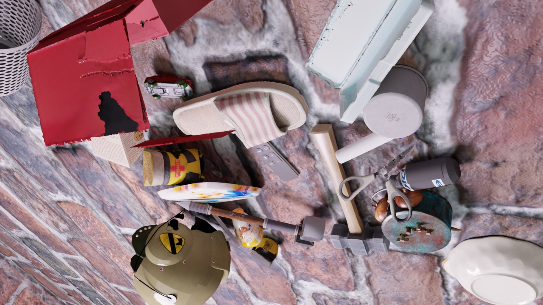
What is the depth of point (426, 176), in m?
0.622
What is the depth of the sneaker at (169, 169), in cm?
86.9
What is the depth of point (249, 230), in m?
0.924
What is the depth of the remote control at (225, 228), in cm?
98.6
